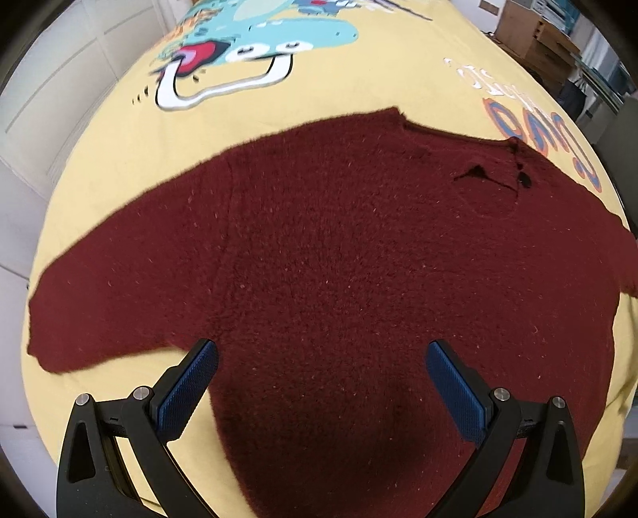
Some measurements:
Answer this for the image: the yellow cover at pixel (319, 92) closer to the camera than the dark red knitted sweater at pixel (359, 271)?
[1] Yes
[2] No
2
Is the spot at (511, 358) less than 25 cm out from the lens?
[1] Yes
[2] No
1
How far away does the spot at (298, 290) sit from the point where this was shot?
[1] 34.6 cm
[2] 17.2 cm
2
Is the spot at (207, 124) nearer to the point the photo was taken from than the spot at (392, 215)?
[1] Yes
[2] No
2
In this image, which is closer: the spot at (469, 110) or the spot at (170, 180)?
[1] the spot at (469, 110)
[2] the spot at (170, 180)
2
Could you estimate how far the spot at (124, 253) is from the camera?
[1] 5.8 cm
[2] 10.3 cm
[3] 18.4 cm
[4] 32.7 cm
3
